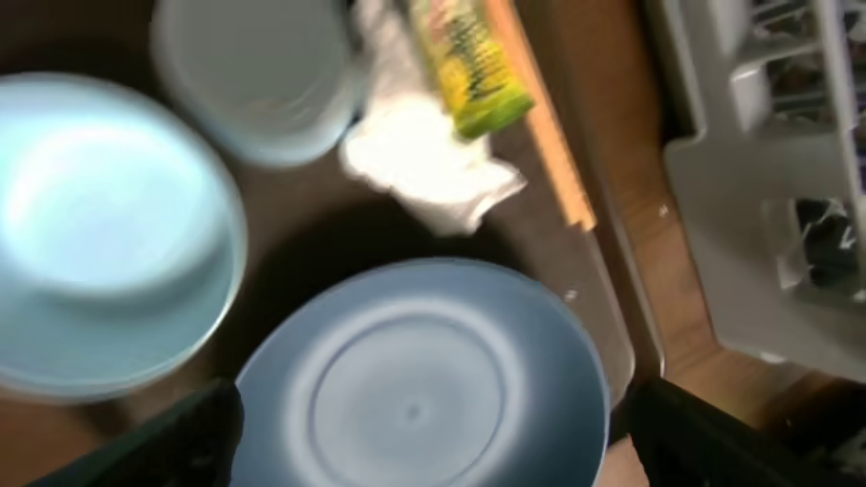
To crop the cup near (264,75) out of the photo while keeping the crumpled tissue near (426,161), which edge should you trim from: bottom or top?
Answer:
top
Suppose the light-blue bowl near (110,244) gets bumped rightward in the photo. Does that move it toward the centre?
Answer:
yes
If a box is put right beside the cup near (264,75) on its left-hand side in the picture, is it horizontally closer to the crumpled tissue near (426,161) than the cup near (264,75) is?
Answer:
no
If this photo were flipped vertically, top to bottom, would the cup near (264,75) be on the left or right side of the crumpled tissue near (426,161)?
Answer:
left
Measuring in pixels up from the bottom edge of the photo, is the green-yellow snack wrapper near (466,68) at a lesser height than the crumpled tissue near (426,161)?
Answer:
no
